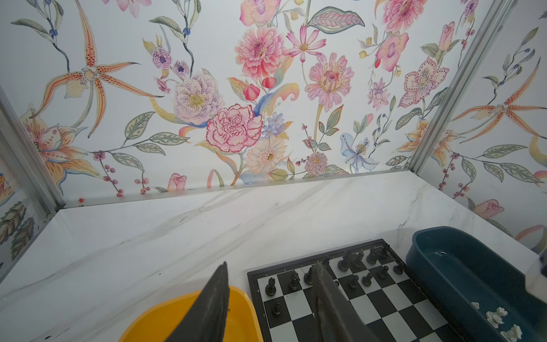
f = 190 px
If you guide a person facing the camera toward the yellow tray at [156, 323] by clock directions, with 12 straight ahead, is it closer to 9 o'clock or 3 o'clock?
3 o'clock

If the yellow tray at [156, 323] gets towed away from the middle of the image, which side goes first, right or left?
left

